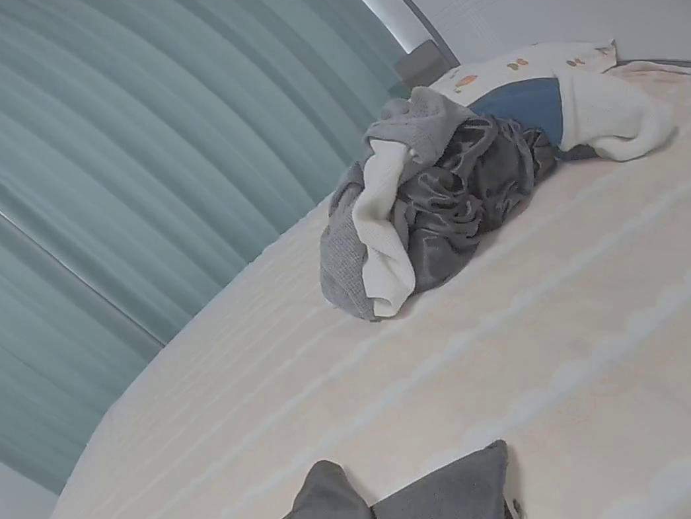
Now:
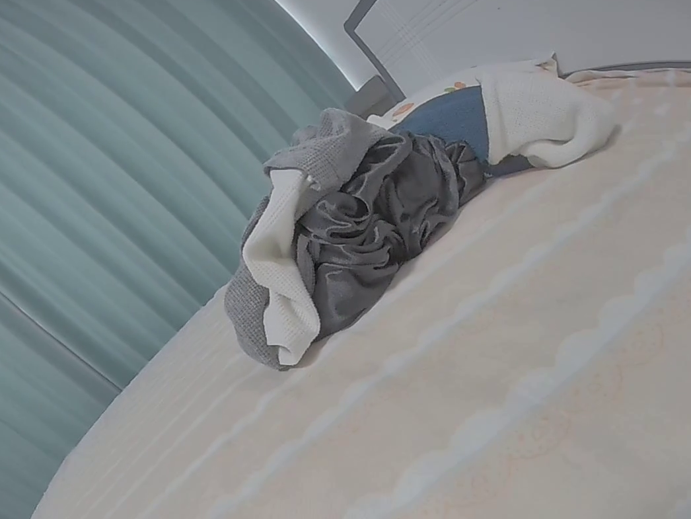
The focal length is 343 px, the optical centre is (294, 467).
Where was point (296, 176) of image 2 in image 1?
[401, 148]
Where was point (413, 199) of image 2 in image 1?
[496, 177]
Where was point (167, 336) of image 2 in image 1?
[212, 293]
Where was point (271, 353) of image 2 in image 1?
[367, 304]
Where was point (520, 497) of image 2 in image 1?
[604, 420]
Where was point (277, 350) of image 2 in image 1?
[373, 302]
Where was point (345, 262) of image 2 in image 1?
[441, 229]
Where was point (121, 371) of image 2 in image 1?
[164, 327]
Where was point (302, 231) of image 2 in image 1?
[402, 198]
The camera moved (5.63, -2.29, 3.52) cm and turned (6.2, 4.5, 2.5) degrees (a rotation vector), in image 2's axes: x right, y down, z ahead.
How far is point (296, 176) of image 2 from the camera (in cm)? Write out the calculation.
Match in image 1: (401, 148)
Lens distortion: too large to triangulate
Depth ≈ 20.7 cm
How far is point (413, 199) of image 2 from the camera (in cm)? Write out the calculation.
Match in image 1: (496, 177)
Lens distortion: too large to triangulate
Depth ≈ 23.5 cm
